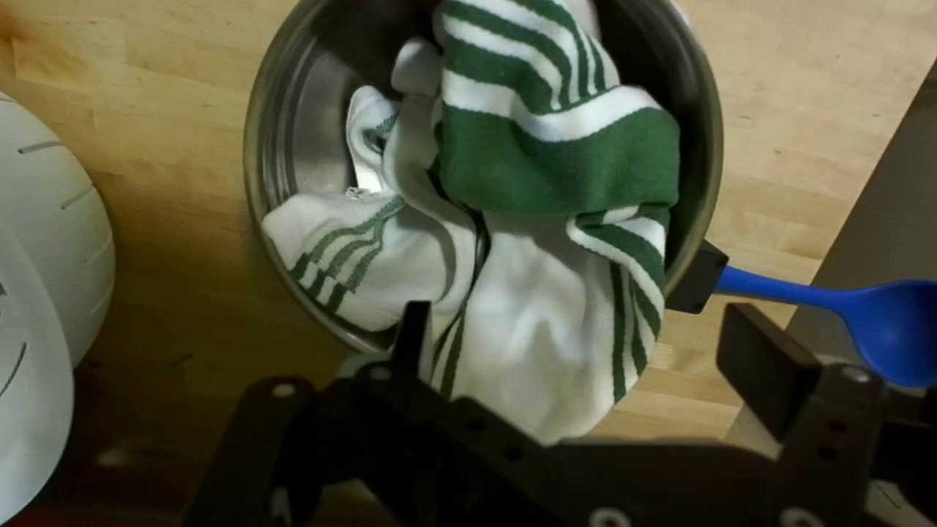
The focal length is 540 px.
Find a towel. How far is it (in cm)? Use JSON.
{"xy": [506, 225], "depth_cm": 29.3}
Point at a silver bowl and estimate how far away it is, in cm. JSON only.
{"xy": [340, 39], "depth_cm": 26.3}
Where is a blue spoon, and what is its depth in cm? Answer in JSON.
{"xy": [886, 312], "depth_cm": 41.7}
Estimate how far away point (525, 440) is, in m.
0.09
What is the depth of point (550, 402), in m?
0.27
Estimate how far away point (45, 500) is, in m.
0.46
